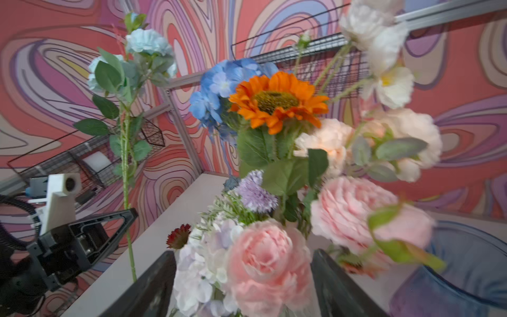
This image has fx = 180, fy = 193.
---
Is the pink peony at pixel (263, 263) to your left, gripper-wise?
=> No
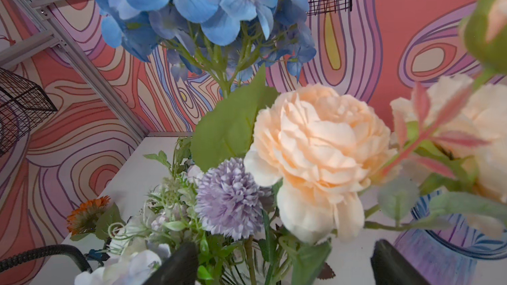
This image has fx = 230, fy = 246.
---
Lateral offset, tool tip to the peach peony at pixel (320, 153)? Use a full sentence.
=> For the fingers to line up with the peach peony at pixel (320, 153), the hand should shift 19 mm right.
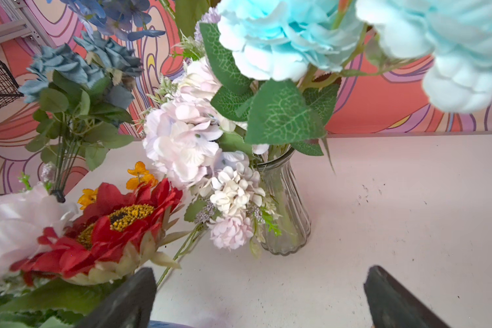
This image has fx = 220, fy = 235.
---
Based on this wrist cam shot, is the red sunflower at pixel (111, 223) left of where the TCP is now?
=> Yes
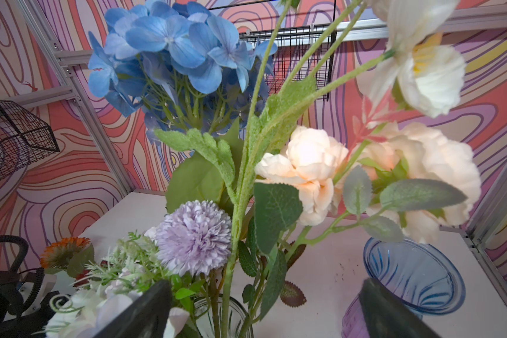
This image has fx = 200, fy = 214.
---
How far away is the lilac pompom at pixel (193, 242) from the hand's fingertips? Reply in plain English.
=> Straight-line range from the fingertips to the lilac pompom at pixel (193, 242): 78 mm.
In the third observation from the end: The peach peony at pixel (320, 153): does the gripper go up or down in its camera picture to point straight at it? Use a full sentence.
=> To be aimed dead at the peach peony at pixel (320, 153), I should move in my camera view up.
